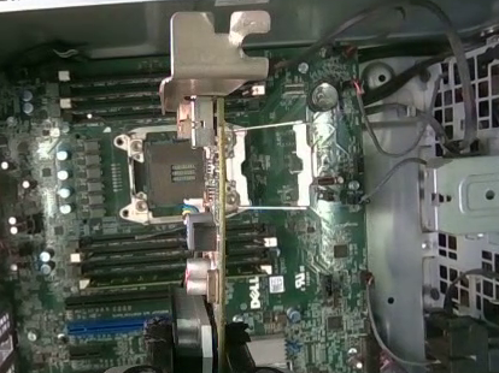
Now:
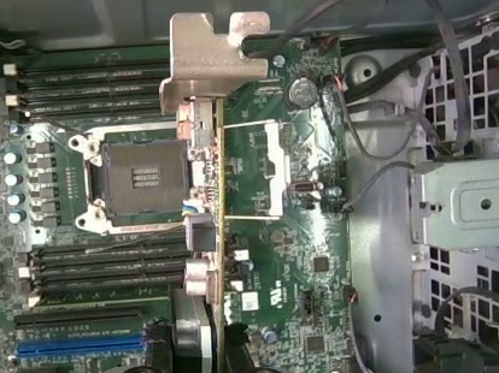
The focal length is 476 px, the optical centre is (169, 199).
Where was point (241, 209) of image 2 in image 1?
[269, 201]
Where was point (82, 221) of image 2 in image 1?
[126, 212]
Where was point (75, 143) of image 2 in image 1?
[120, 142]
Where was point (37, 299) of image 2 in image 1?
[87, 281]
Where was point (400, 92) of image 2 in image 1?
[412, 95]
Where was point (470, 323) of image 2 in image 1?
[475, 302]
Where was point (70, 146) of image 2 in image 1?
[115, 144]
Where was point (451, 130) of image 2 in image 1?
[458, 130]
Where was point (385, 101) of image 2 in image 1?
[398, 104]
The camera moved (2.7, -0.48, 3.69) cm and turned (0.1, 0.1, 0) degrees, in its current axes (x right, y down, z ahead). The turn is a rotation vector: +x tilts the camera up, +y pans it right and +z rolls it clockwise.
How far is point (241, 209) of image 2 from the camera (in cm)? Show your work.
In image 1: (269, 201)
Lens distortion: small
Without the rotation = (269, 201) rotated by (-0.1, -0.1, 0) degrees = (268, 202)
Parallax in x = 268 − 241 = 27 px
Pixels from centre = 268 − 169 = 99 px
Depth = (focal length × move right − pixels from centre × move ahead) ÷ parallax = (476 × 2.7 − 99 × 3.69) ÷ 27 = (1285.2 − 365.31) ÷ 27 = 919.89 ÷ 27 = 34.1 cm
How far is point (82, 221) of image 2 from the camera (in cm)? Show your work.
In image 1: (126, 212)
Lens distortion: small
Without the rotation = (126, 212) rotated by (-0.1, -0.1, 0) degrees = (125, 213)
Parallax in x = 125 − 82 = 43 px
Pixels from centre = 125 − 169 = -44 px
Depth = (focal length × move right − pixels from centre × move ahead) ÷ parallax = (476 × 2.7 − (-44) × 3.69) ÷ 43 = (1285.2 − (-162.36)) ÷ 43 = 1447.56 ÷ 43 = 33.7 cm
